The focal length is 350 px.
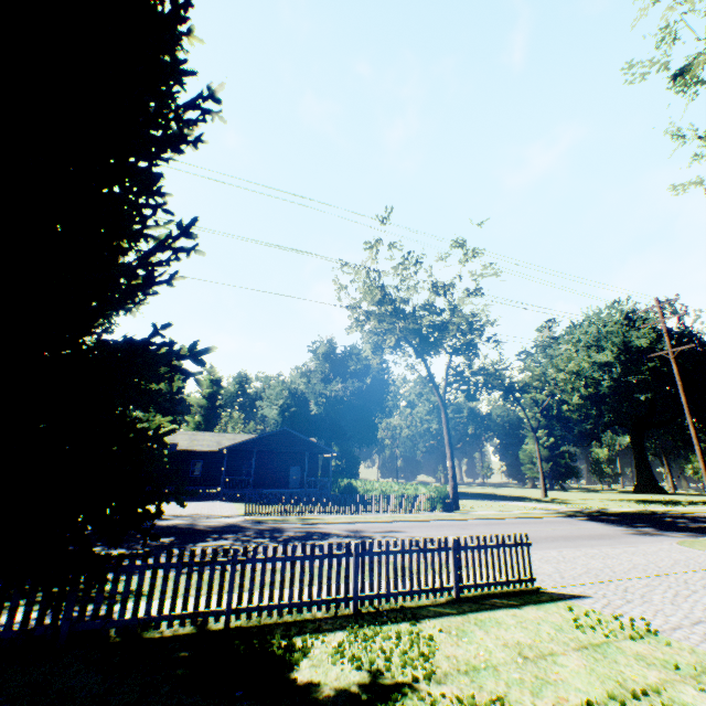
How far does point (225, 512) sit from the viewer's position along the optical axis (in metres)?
23.4

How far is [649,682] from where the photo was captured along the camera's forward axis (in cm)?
499

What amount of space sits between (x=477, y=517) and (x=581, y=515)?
940 centimetres

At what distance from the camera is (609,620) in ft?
23.4

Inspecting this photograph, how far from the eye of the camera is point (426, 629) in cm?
652

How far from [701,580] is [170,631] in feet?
45.2

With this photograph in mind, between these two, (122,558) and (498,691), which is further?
(122,558)

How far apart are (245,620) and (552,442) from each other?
262ft

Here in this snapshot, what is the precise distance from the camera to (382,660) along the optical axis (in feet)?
17.7

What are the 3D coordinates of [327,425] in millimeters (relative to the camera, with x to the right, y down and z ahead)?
(-4002, 11155, 54500)

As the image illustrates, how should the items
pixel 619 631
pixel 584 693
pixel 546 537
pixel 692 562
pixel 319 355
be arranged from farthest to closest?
1. pixel 319 355
2. pixel 546 537
3. pixel 692 562
4. pixel 619 631
5. pixel 584 693

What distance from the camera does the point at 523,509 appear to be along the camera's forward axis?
100ft

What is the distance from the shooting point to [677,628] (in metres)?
6.82

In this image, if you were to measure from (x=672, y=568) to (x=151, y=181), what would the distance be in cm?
1769

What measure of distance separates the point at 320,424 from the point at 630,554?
42.1 metres

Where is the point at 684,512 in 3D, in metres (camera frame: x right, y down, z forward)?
(28.08, 13.50, 29.91)

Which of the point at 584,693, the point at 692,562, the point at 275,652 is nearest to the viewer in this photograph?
the point at 584,693

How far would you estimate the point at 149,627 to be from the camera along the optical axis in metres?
6.16

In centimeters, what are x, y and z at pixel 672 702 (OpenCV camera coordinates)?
(412, 450, 455)

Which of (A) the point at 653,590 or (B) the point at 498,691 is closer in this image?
(B) the point at 498,691

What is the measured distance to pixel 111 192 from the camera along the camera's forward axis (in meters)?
5.92

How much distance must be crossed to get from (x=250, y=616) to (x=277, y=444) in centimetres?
2794
